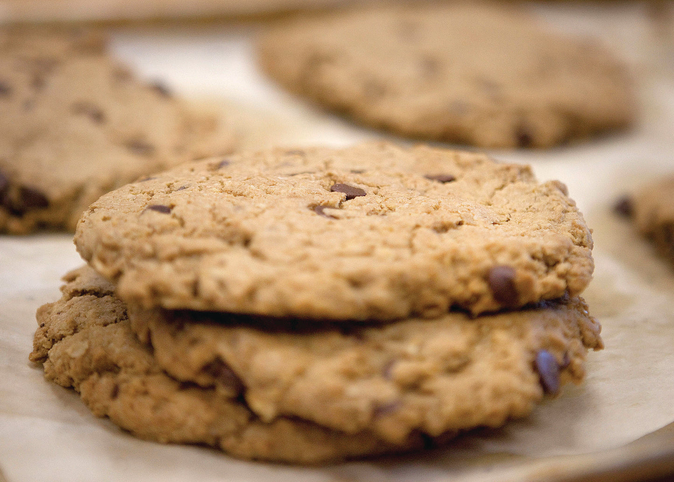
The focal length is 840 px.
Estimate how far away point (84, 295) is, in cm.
17.8
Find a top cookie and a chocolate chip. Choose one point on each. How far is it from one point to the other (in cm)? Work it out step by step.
Top cookie: pixel (337, 236), depth ≈ 15.1 cm
Chocolate chip: pixel (547, 371), depth ≈ 14.8 cm
Gap across the image ≈ 4.4 cm
Depth gap = 15.1 - 14.8 = 0.3 cm
Total distance = sqrt(gap across the image^2 + depth gap^2) = sqrt(4.4^2 + 0.3^2) = 4.4 cm
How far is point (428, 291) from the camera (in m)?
0.146
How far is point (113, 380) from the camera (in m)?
0.158
